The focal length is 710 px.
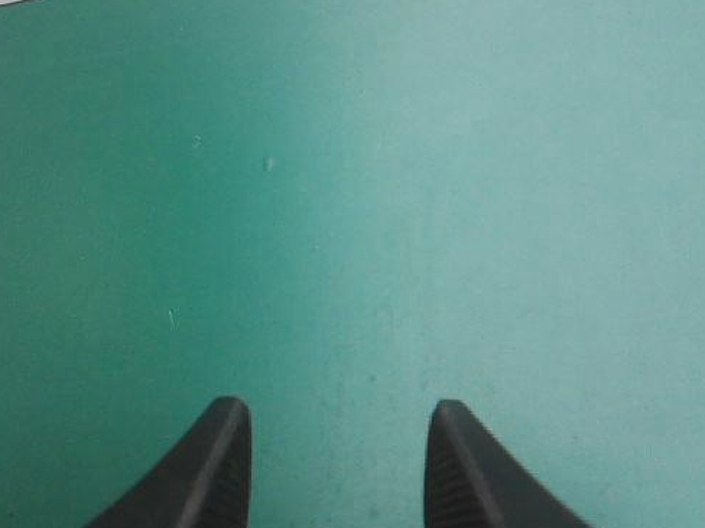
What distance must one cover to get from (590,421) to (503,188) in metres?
0.11

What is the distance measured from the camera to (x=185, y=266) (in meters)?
0.36

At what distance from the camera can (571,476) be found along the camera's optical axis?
0.925 feet

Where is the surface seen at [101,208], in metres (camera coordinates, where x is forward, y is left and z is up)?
(0.385, 0.136, 0.030)

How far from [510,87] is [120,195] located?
0.21 m

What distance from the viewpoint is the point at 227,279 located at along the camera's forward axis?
0.35 meters

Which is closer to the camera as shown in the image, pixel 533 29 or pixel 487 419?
pixel 487 419

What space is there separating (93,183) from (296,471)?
0.649 ft

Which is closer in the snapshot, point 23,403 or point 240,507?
point 240,507

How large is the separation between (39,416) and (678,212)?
1.017 feet

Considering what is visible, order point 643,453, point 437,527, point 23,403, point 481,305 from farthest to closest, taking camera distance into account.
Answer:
point 23,403
point 481,305
point 643,453
point 437,527

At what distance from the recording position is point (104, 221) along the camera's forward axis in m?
0.38

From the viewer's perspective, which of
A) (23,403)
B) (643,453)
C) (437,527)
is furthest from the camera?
(23,403)

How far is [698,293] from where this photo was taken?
0.29m

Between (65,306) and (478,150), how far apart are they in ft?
0.74

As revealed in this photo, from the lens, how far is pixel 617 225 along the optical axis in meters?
0.31

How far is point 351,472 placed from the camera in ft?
0.99

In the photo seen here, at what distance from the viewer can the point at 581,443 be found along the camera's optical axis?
11.22 inches

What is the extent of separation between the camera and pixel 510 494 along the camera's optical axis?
3.50 inches

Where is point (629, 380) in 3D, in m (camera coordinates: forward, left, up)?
(0.289, -0.110, -0.046)

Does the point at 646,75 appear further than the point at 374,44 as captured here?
No

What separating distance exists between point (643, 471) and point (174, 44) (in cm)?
32.6

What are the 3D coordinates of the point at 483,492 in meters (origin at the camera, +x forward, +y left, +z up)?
(0.089, -0.016, -0.028)
